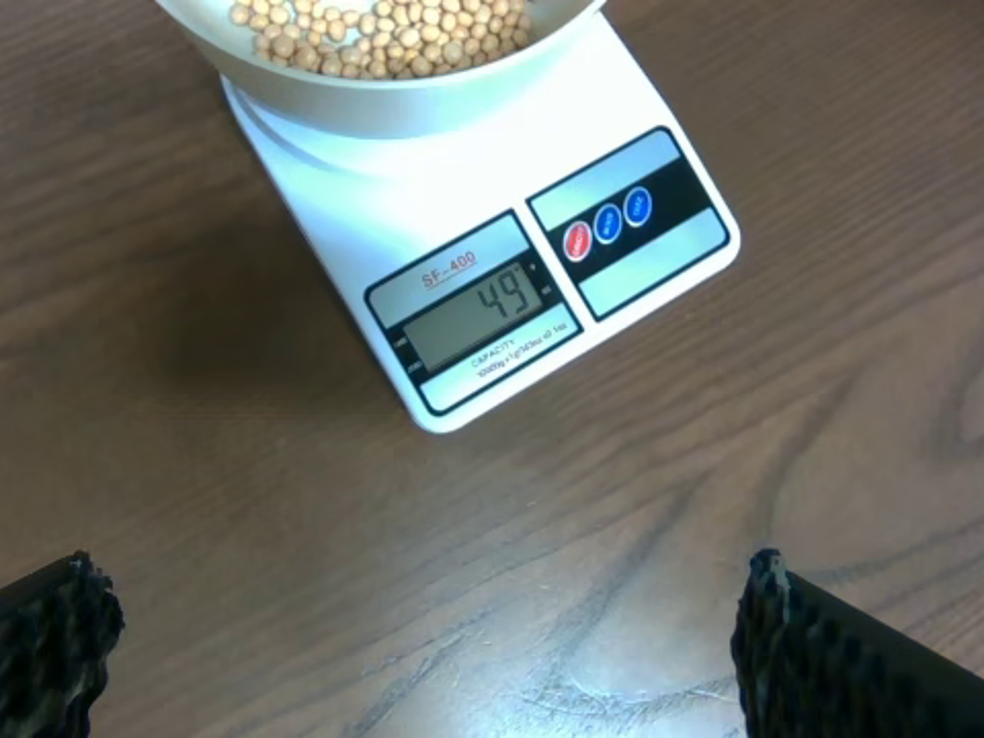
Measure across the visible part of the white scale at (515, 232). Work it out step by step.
Real size ≈ 15.0 cm
Edge pixels: (325, 266), (644, 77)
Size in the image = √((644 - 325)² + (266 - 77)²) = 371 px
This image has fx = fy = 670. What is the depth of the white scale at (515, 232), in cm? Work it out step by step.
Distance from the camera = focal length · real size / size in the image = 670 · 15.0 / 371 = 27.1 cm
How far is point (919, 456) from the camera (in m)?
0.268
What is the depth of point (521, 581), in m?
0.253
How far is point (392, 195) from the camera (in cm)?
25.3
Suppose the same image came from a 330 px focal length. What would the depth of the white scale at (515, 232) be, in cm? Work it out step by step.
Distance from the camera = focal length · real size / size in the image = 330 · 15.0 / 371 = 13.3 cm
